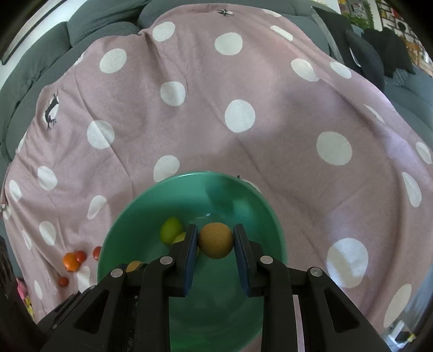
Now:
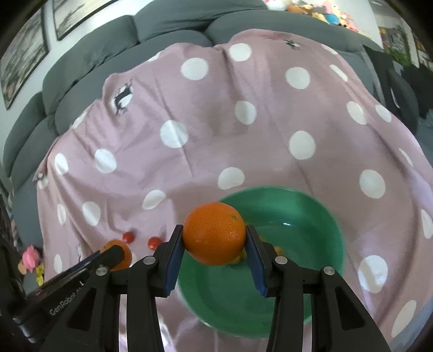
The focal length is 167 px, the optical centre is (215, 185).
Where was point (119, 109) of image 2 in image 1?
[49, 122]
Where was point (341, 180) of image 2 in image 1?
[292, 149]
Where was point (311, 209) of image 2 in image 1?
[240, 195]
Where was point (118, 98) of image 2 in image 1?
[48, 110]
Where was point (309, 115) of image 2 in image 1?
[245, 81]
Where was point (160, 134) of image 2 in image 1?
[87, 138]
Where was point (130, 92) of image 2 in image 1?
[57, 102]
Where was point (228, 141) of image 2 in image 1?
[158, 129]
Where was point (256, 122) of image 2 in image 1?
[187, 101]
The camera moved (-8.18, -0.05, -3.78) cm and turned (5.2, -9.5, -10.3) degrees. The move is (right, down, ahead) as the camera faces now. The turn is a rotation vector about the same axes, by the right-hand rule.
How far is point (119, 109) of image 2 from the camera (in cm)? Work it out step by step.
In image 1: (49, 122)
Lens distortion: too large to triangulate
Estimated depth ≈ 33.9 cm
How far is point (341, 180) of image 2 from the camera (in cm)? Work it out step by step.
In image 1: (292, 149)
Lens distortion: too large to triangulate
Estimated depth ≈ 28.0 cm
